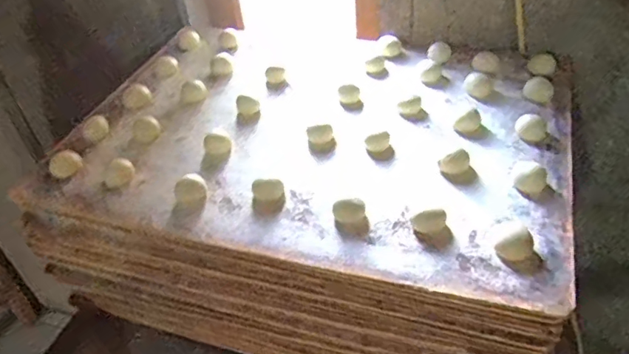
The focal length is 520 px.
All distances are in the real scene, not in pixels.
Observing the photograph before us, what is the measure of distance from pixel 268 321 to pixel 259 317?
0.012 m

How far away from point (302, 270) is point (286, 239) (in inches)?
1.38

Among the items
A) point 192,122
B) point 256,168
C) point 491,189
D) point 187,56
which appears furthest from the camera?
point 187,56

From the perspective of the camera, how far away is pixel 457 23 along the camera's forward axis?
0.740 m

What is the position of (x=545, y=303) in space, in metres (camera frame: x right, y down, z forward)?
(0.188, 0.103, 0.422)

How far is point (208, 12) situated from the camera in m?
0.896

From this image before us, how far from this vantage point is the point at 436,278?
451mm

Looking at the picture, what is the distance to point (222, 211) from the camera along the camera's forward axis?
543 mm

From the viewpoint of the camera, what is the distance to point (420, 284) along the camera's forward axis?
0.450 m

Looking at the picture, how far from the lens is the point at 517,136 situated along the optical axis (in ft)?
1.899

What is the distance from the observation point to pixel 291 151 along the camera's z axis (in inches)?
23.86

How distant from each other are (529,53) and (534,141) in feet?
0.687

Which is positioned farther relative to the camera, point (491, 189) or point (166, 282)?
point (166, 282)

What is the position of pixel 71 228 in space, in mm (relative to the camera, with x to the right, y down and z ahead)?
(-281, 60, 595)

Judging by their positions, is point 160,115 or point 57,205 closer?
point 57,205

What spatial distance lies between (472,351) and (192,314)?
32.8cm

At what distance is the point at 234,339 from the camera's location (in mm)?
634

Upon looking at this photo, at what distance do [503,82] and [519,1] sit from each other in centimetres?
12.2

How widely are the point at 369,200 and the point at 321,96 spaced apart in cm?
21.2

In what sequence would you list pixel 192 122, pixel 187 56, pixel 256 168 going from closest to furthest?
pixel 256 168 < pixel 192 122 < pixel 187 56

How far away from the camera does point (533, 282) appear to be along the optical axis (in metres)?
0.439

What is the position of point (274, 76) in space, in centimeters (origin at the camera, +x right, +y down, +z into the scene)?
(-5.6, -14.1, 72.0)
